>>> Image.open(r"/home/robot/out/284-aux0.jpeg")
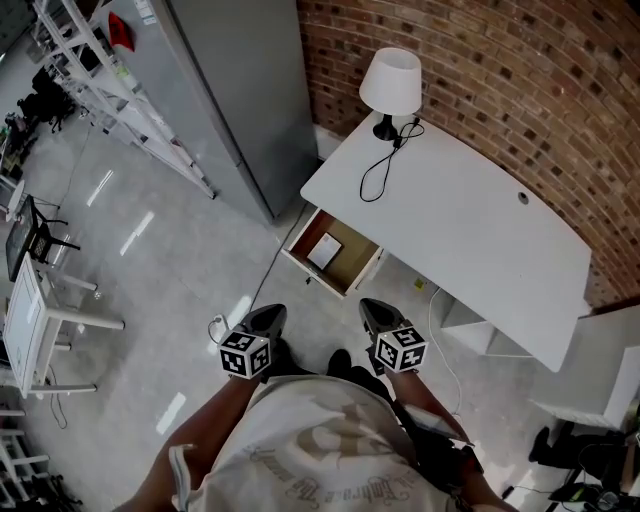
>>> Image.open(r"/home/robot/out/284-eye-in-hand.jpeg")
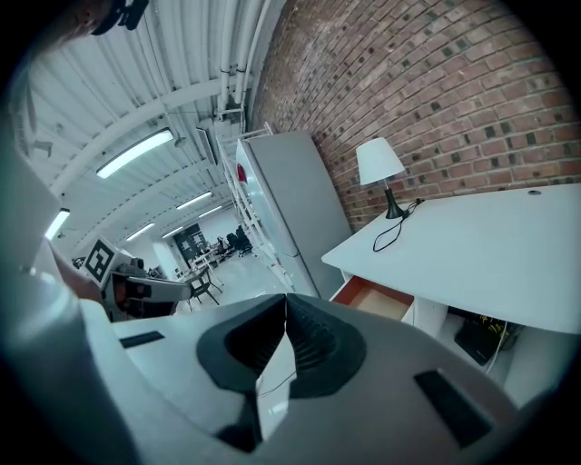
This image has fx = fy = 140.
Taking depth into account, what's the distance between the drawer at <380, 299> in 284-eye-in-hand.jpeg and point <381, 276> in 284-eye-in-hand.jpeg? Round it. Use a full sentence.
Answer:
distance from the drawer at <380, 299> in 284-eye-in-hand.jpeg to point <381, 276> in 284-eye-in-hand.jpeg is roughly 11 inches
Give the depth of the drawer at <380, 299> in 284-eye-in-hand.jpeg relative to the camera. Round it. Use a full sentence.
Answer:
From the look of it, the drawer at <380, 299> in 284-eye-in-hand.jpeg is 18 inches from the camera.
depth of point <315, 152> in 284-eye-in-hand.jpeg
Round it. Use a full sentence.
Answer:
The depth at point <315, 152> in 284-eye-in-hand.jpeg is 39 inches.
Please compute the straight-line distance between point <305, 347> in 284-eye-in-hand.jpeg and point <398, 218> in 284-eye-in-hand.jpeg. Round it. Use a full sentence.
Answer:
The estimated distance from point <398, 218> in 284-eye-in-hand.jpeg to point <305, 347> in 284-eye-in-hand.jpeg is 27 inches.
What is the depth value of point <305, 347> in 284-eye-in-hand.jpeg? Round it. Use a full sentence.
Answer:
Point <305, 347> in 284-eye-in-hand.jpeg sits 3 inches from the camera.
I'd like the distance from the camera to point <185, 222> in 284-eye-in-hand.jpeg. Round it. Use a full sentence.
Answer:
The distance between the lens and point <185, 222> in 284-eye-in-hand.jpeg is 148 inches.
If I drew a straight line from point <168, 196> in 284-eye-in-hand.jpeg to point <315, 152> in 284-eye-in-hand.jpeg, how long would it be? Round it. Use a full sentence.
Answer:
distance from point <168, 196> in 284-eye-in-hand.jpeg to point <315, 152> in 284-eye-in-hand.jpeg is roughly 168 inches
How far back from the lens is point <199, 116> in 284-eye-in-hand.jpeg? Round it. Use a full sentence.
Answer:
From the lens, point <199, 116> in 284-eye-in-hand.jpeg is about 61 inches away.
